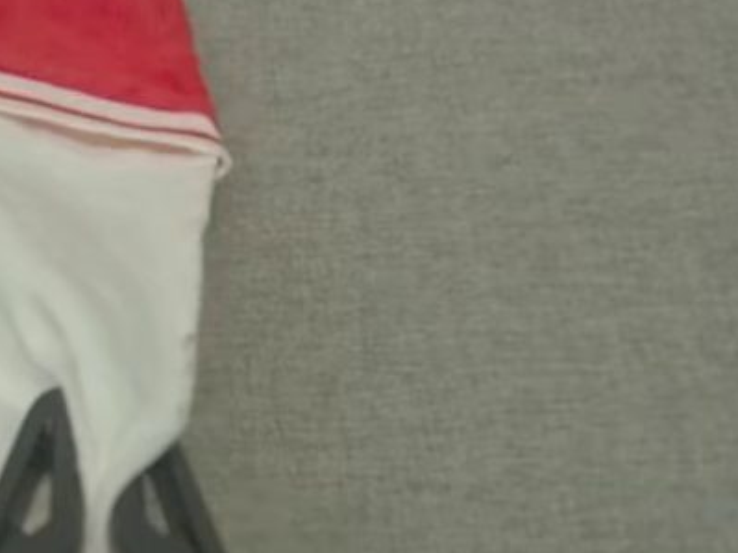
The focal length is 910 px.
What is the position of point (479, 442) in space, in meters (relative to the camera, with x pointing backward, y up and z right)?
(-0.180, -0.032, 0.020)

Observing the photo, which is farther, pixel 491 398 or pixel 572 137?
pixel 572 137

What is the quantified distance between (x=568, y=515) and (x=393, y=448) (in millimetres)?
33

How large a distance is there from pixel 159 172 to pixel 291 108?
0.149ft

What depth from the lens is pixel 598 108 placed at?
0.220 metres

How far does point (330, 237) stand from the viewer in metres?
0.193

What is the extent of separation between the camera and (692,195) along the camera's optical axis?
214 mm

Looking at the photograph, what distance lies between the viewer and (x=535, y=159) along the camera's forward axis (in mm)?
210

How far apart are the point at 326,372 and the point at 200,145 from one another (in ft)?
0.169

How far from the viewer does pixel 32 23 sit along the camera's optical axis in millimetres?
185

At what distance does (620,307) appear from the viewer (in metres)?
0.198

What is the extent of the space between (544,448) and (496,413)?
1.1cm

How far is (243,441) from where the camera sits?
0.171m

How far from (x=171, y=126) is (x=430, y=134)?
0.192 feet

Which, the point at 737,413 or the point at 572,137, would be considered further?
the point at 572,137

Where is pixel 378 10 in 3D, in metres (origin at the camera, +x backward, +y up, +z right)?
(-0.223, 0.061, 0.001)

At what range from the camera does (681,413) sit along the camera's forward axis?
191 mm

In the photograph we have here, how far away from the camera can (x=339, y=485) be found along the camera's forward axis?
0.563ft

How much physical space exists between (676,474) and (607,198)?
0.058 meters

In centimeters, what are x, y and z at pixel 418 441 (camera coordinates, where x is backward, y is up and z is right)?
(-17.8, -3.1, 0.9)

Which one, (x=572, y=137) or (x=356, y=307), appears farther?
(x=572, y=137)
